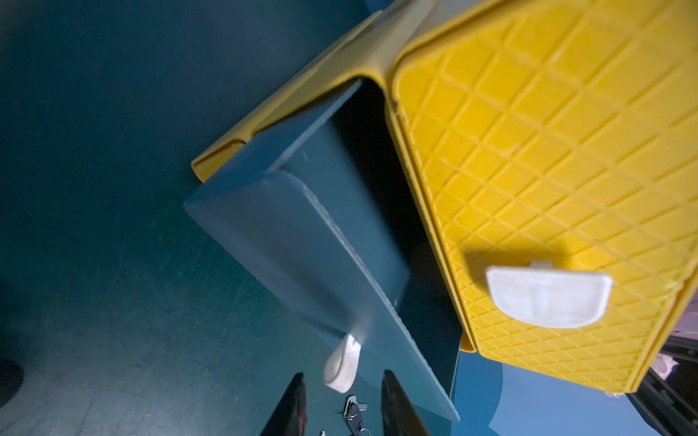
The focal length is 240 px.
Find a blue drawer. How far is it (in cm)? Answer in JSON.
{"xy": [302, 241], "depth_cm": 7.6}
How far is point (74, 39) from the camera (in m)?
0.124
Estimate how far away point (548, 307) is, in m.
0.098
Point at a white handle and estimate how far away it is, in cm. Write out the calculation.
Pixel: (340, 358)
Endpoints: (330, 355), (358, 366)
Apparent size = sqrt((358 - 330)**2 + (366 - 355)**2) = 30 px
Actual size ~ 1.4 cm
Distance = focal length * actual size / apparent size = 240 * 1.4 / 30 = 11.2 cm
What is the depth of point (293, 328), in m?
0.230
